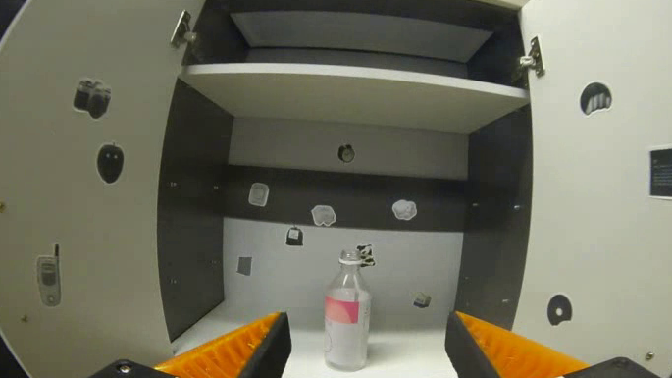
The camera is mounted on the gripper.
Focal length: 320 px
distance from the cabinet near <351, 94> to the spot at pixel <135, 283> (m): 0.397
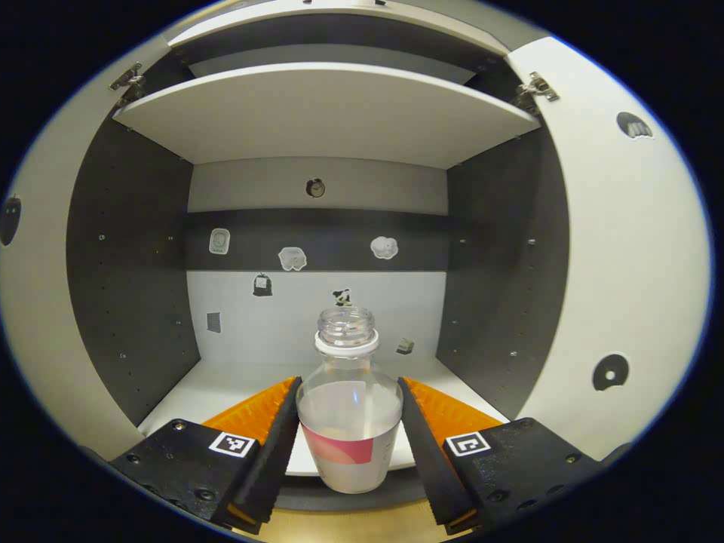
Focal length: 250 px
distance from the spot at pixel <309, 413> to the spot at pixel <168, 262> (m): 0.363
